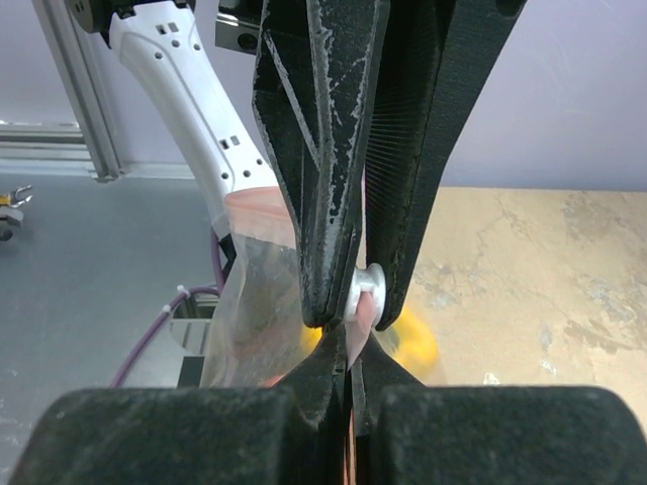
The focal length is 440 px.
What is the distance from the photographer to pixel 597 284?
1.751 ft

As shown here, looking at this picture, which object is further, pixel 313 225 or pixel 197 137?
pixel 197 137

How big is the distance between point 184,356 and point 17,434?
0.145 m

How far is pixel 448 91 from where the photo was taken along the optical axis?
0.093 meters

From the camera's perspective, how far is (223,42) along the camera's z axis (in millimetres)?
140

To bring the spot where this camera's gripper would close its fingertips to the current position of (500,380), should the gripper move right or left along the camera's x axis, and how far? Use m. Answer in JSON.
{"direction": "right", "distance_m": 0.173}

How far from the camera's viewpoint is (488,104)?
62.4 cm

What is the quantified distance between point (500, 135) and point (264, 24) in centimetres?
61.7

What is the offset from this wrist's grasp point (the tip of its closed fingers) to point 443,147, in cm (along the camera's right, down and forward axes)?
(1.8, -4.9, -5.0)

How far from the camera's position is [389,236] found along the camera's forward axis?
4.08 inches

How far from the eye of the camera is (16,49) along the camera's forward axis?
25.81 inches

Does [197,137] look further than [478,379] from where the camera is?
No

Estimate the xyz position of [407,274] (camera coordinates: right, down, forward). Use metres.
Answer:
(0.021, 0.008, 0.107)

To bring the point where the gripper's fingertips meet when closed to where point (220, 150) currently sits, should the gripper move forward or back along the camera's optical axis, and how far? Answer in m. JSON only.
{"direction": "forward", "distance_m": 0.224}

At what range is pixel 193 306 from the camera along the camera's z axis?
0.490 m

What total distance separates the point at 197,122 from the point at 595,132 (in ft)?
1.977

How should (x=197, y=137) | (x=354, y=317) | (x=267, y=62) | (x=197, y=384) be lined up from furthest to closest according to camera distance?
1. (x=197, y=384)
2. (x=197, y=137)
3. (x=267, y=62)
4. (x=354, y=317)

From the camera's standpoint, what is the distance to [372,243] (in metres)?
0.108

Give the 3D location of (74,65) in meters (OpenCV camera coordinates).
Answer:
(-0.305, -0.218, 0.560)

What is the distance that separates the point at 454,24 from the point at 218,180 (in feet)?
0.999

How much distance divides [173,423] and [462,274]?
0.544 m

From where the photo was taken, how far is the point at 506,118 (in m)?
0.638

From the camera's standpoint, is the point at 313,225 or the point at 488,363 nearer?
the point at 313,225

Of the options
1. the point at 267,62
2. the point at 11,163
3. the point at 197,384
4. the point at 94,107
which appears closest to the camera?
the point at 267,62

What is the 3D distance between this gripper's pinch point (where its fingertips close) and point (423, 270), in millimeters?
416

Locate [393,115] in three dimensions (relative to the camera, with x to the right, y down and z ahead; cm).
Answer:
(1.6, -2.9, 10.1)

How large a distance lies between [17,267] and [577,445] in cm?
62.3
